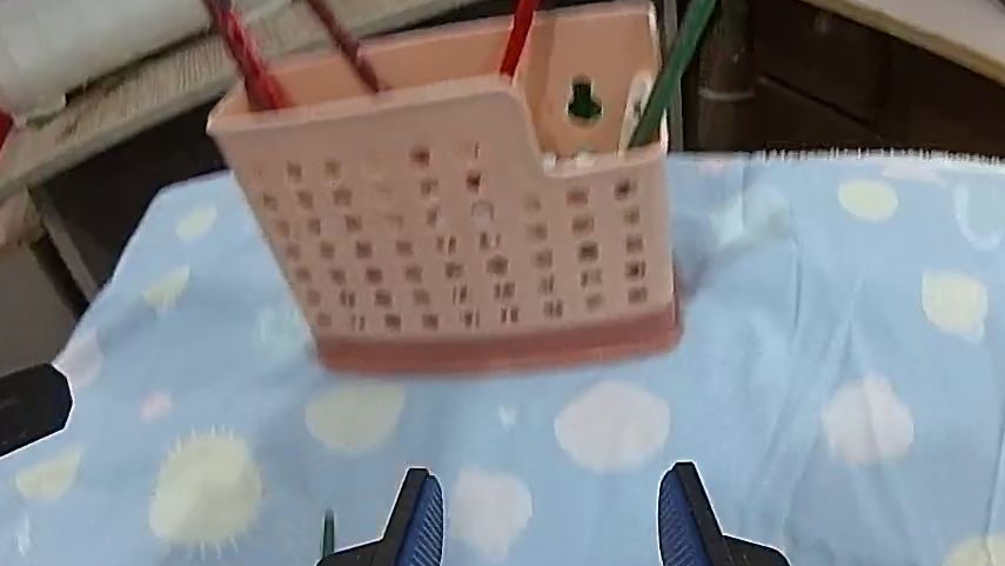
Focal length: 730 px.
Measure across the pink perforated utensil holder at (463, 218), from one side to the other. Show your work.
True span: about 15.9 cm
Opposite edges: (426, 31), (471, 371)
Span in pixels = sqrt((471 - 426)^2 + (371 - 31)^2) = 343 px
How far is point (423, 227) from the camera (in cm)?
29.5
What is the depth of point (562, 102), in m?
0.32
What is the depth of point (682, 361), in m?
0.33
